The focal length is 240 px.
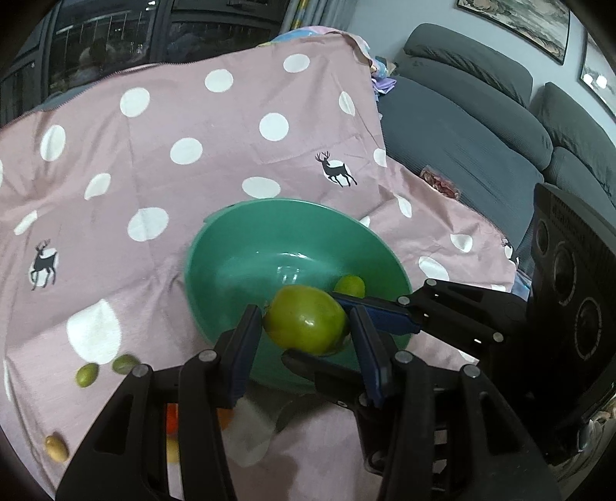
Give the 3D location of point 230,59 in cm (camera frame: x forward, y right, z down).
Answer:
(40.9, -19.1, -46.7)

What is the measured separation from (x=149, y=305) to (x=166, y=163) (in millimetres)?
309

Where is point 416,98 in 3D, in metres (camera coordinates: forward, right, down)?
(0.620, 0.367, -0.525)

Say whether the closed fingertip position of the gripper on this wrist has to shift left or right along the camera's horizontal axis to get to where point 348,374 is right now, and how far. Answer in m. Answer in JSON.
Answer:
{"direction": "right", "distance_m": 0.018}

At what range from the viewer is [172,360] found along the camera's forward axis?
0.173 metres

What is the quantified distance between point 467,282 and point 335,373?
42.5 cm

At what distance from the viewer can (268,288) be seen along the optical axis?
0.270 metres

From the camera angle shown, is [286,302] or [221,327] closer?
[286,302]

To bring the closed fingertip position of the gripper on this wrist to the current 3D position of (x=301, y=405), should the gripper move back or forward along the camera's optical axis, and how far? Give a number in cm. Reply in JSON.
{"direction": "forward", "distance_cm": 3.7}

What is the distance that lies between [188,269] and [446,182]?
2.052 feet

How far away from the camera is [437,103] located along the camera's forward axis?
1.974ft

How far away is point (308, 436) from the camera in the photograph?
138mm

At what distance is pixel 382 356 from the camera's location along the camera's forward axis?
0.079 m

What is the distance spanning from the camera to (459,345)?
4.32 inches

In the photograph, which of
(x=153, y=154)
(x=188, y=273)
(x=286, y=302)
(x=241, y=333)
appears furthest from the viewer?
(x=153, y=154)

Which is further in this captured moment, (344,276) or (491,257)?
(491,257)

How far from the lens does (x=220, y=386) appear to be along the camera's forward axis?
6.7cm

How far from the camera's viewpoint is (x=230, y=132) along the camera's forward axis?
1.467 feet

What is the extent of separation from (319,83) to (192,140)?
32.8 centimetres

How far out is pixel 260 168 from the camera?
1.458 feet

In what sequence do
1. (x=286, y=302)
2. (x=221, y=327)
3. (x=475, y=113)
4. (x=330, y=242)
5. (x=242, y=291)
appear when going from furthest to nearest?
(x=475, y=113)
(x=330, y=242)
(x=242, y=291)
(x=221, y=327)
(x=286, y=302)

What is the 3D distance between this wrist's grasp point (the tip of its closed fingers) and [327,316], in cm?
1.8

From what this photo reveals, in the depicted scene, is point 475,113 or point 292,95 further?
point 475,113

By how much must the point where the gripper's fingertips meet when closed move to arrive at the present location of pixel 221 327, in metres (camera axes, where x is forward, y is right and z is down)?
(0.080, -0.084, 0.038)

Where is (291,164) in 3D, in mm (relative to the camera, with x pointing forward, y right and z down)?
(489, -38, -189)

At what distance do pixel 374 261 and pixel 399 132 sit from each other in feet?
1.750

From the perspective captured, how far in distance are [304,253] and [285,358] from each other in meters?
0.201
